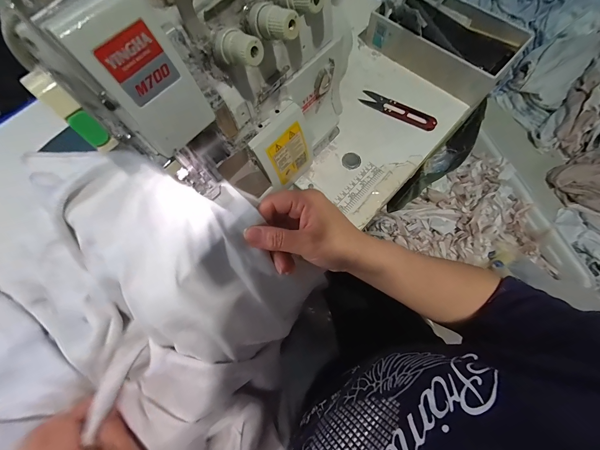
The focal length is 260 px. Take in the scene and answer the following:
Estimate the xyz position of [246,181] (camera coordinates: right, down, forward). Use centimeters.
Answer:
(-5.8, -4.7, 28.6)

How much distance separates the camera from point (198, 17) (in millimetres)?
178

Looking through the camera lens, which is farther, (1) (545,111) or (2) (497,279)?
(1) (545,111)

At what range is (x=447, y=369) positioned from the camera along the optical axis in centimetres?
23.9

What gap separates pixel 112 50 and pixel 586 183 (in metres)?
1.64

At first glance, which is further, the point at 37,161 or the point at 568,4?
the point at 568,4

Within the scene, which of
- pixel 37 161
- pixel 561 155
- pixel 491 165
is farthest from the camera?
pixel 561 155

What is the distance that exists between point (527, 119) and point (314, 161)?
1.50m

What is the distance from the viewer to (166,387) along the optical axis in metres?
0.28

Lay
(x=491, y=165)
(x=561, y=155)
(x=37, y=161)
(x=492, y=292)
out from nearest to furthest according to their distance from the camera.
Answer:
1. (x=37, y=161)
2. (x=492, y=292)
3. (x=491, y=165)
4. (x=561, y=155)

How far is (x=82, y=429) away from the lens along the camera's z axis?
23.2 cm

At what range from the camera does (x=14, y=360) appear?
27.8 cm

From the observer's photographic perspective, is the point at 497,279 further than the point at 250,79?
Yes

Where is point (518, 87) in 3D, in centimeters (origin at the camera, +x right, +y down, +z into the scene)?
(107.5, -67.4, 130.1)

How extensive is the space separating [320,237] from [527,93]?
164.3 cm

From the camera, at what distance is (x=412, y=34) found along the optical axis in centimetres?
38.3

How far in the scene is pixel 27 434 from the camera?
0.23 metres

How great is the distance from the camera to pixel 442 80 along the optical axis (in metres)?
0.40

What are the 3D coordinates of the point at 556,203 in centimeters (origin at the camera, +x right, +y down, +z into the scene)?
(115.1, -9.7, 118.9)

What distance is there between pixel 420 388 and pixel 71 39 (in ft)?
1.13

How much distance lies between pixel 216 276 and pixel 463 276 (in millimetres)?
280

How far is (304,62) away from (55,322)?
37.9 cm

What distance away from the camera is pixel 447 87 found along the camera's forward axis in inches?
15.96
